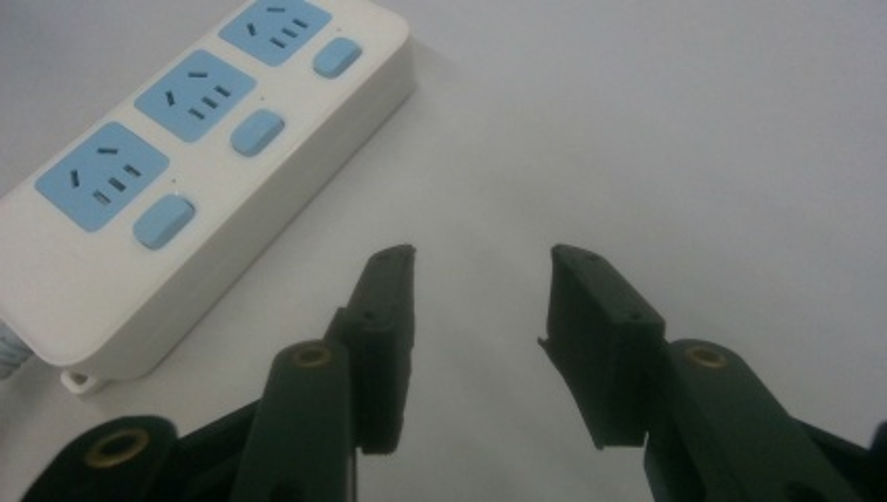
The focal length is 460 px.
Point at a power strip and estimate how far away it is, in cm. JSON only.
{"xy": [145, 214], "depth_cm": 14.4}
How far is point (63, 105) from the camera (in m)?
0.207
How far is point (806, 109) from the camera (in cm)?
18.9
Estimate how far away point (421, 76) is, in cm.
20.4
